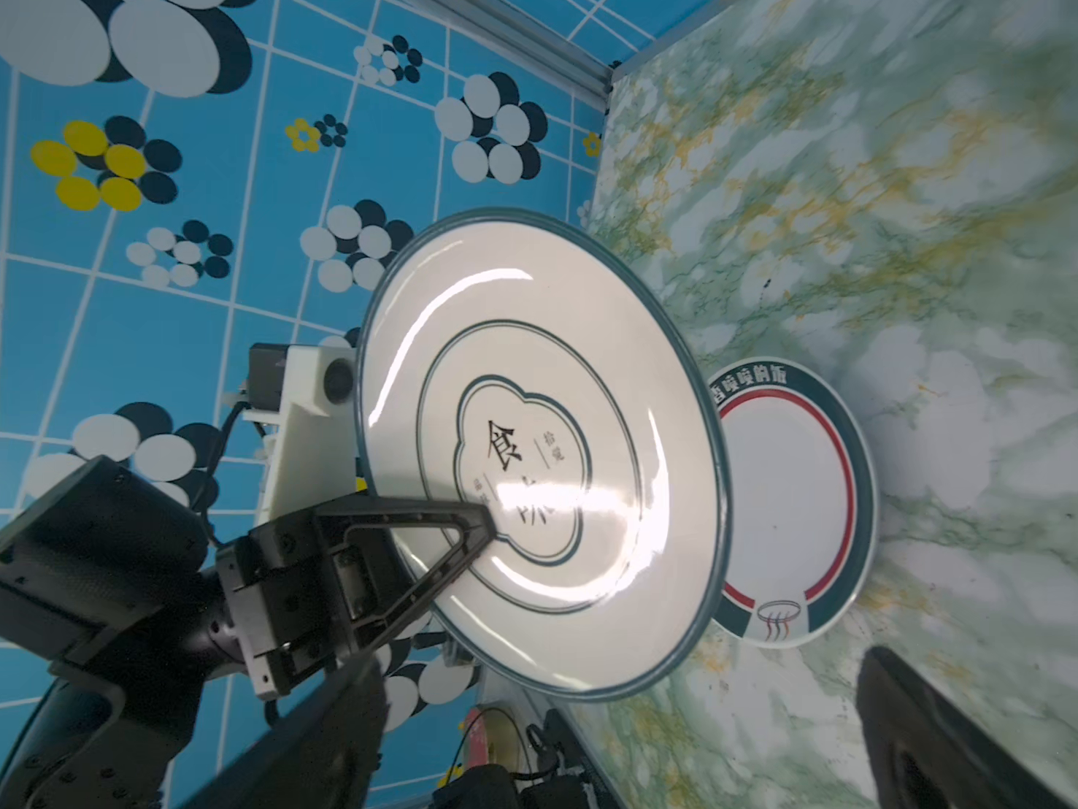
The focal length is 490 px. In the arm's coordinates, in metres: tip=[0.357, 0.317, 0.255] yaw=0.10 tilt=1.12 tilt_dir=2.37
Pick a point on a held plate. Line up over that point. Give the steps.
Held plate: at (561, 394)
Spot straight below the gripper: (1013, 611)
Gap right in the image ~ -0.060 m
Gap up in the image ~ 0.073 m
Image right, in the arm's axes = (cos(yaw), sin(yaw)) = (cos(0.10), sin(0.10)) = (0.995, 0.100)
Image up, in the arm's axes = (-sin(yaw), cos(yaw)) = (-0.100, 0.995)
Move = gap right * image right + gap up * image up = -0.060 * (0.995, 0.100) + 0.073 * (-0.100, 0.995) = (-0.067, 0.067) m
New position = tip + move = (0.357, 0.317) + (-0.067, 0.067) = (0.290, 0.384) m
Length of the move = sqrt((-0.067)**2 + 0.067**2) = 0.095 m
Lined up before moving (within 0.02 m)? 0.095 >= 0.02, so no
